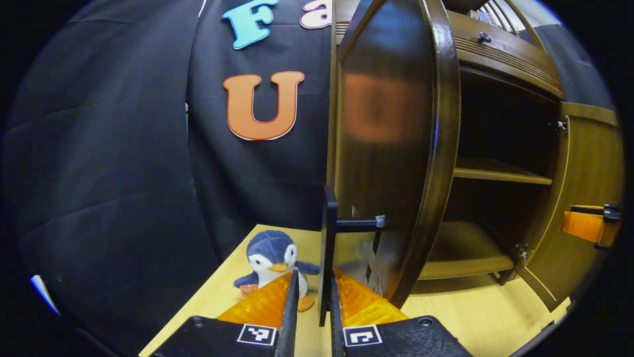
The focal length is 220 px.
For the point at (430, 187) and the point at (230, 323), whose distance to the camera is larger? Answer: the point at (430, 187)
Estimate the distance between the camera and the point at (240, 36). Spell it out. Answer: sixty centimetres
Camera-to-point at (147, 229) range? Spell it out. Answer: forty-nine centimetres
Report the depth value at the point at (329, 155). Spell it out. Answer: thirty-four centimetres
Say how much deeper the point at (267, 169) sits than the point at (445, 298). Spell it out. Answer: thirty-eight centimetres
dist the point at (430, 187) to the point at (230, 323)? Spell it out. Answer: eleven centimetres
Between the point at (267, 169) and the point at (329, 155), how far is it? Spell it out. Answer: forty-seven centimetres
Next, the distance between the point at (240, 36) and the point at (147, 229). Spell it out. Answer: eighty-five centimetres
